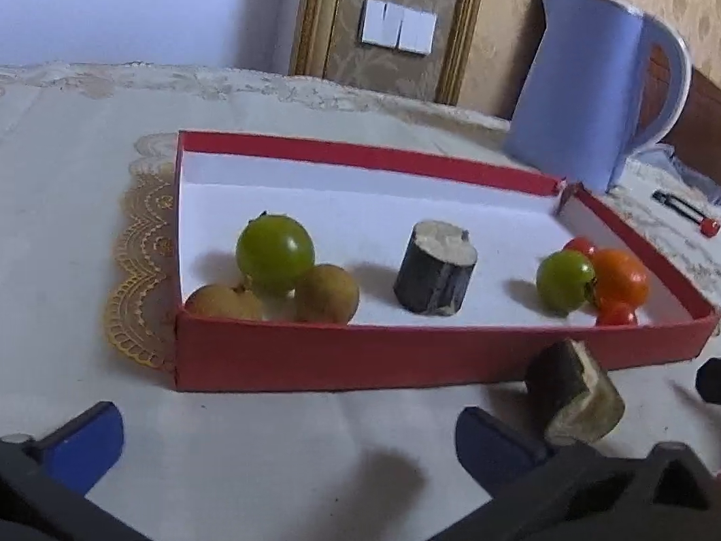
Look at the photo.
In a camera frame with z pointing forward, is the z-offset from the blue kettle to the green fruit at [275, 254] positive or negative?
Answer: negative
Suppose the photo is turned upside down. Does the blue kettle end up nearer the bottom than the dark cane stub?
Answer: yes
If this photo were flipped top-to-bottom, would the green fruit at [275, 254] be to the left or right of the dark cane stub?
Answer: left
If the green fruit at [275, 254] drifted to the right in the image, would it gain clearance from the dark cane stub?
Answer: no
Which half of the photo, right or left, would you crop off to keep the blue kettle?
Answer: left
